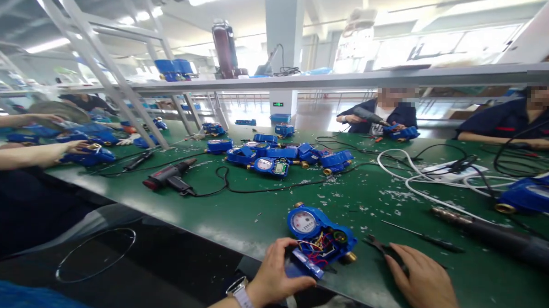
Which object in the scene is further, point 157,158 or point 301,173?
point 157,158

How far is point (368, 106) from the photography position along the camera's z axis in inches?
45.21

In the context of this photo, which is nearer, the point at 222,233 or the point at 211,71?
the point at 222,233

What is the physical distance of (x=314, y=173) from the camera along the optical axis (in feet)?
2.115

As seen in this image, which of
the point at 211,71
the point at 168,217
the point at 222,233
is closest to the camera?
the point at 222,233

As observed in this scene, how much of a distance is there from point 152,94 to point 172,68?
1.246 feet

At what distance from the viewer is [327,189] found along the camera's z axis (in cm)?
54.7

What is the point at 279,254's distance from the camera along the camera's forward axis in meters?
0.275

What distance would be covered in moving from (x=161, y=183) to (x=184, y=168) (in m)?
0.127

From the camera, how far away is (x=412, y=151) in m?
0.843

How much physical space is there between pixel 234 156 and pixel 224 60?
507mm

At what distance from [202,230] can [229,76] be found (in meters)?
0.730

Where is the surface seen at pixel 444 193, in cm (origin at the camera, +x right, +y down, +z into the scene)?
(62.4, 19.6, 53.1)

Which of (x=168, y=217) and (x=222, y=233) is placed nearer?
(x=222, y=233)

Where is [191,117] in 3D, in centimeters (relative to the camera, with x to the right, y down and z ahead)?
(-62.4, -36.7, 107.8)

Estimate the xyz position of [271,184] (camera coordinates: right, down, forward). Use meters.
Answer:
(-0.014, 0.167, 0.574)

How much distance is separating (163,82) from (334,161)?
0.914 m

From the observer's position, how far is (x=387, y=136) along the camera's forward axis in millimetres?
1036

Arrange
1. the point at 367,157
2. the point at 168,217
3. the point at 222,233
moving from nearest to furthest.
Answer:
the point at 222,233
the point at 168,217
the point at 367,157

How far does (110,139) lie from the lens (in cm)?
99.7

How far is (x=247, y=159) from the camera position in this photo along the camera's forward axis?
25.27 inches

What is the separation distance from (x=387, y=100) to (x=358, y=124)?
0.262 metres

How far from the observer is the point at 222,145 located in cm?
79.4
